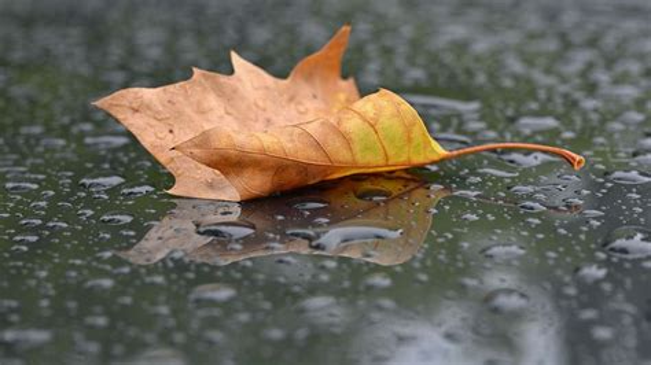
depth reading for the dry maple leaf near column 280, row 129	32 cm
viewer distance to the small water bead near column 353, row 236	30 cm
the point at column 412, row 305-the point at column 300, row 209 closer to camera	the point at column 412, row 305
